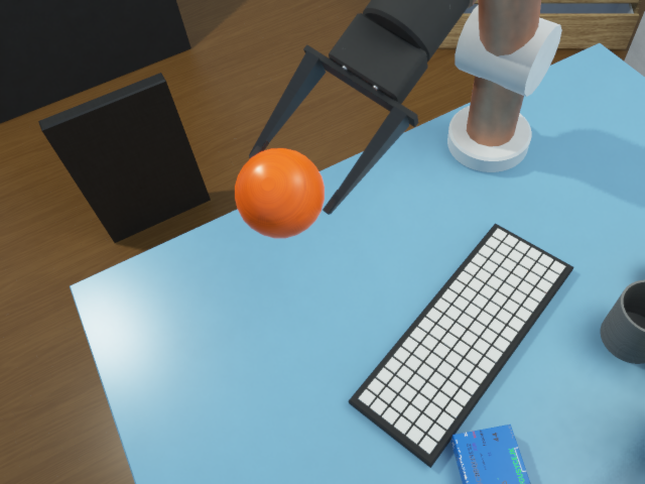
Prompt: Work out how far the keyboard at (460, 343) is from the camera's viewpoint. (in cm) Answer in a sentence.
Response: The camera is separated from the keyboard at (460, 343) by 81.7 cm.

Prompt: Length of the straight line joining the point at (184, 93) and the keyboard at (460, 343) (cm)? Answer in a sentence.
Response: Going straight from the point at (184, 93) to the keyboard at (460, 343) covers 173.8 cm.

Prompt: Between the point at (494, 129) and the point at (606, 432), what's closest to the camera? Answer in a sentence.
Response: Of the point at (494, 129) and the point at (606, 432), nearest the camera position is the point at (606, 432).

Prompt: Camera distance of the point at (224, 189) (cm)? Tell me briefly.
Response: The depth of the point at (224, 189) is 197.6 cm.

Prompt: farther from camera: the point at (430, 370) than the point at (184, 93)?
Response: no

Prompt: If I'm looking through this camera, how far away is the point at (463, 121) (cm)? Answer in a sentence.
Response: Seen from the camera, the point at (463, 121) lies at a depth of 102.1 cm.

